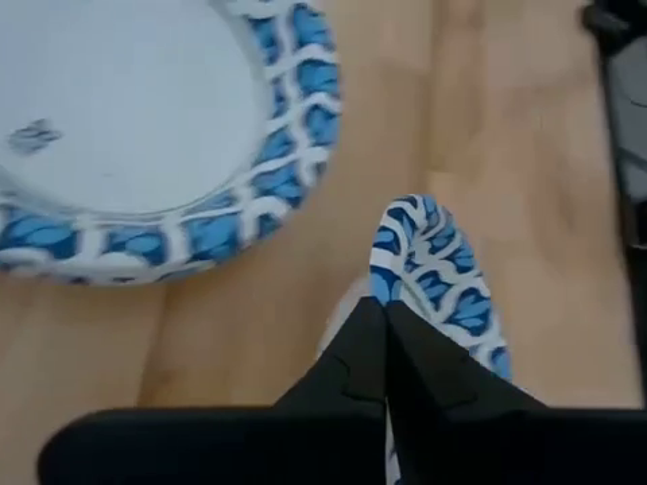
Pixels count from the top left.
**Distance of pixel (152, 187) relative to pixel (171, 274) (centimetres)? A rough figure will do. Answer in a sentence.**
The vector from pixel (171, 274) to pixel (152, 187) has a length of 6 cm.

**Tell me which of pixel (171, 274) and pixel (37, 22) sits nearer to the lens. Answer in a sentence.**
From the camera's viewpoint, the closer of pixel (171, 274) and pixel (37, 22) is pixel (171, 274).

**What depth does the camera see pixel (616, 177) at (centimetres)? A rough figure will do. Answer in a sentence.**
From the lens, pixel (616, 177) is about 37 cm away.

